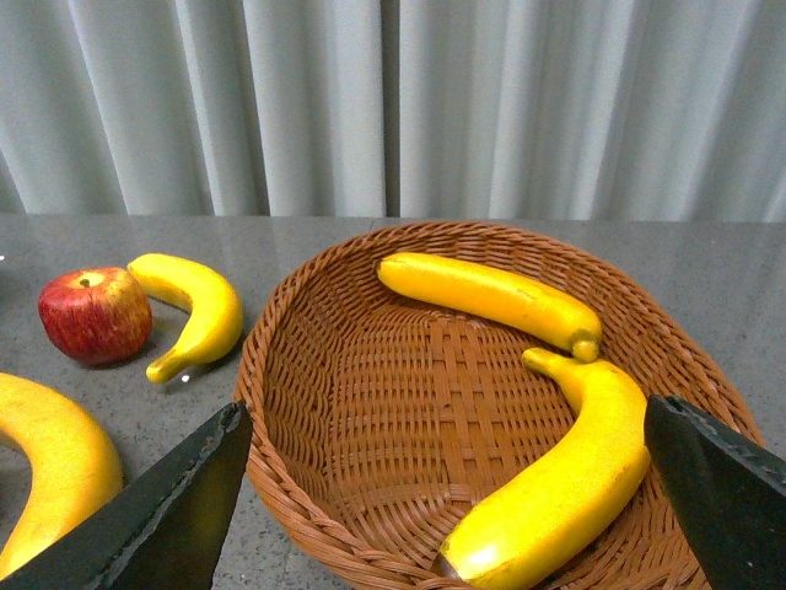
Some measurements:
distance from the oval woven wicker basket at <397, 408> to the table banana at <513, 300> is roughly 122 millimeters
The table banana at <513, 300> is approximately 38 millimeters in width.
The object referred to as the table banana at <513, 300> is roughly 175 millimeters long.
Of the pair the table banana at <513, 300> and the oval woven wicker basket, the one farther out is the table banana.
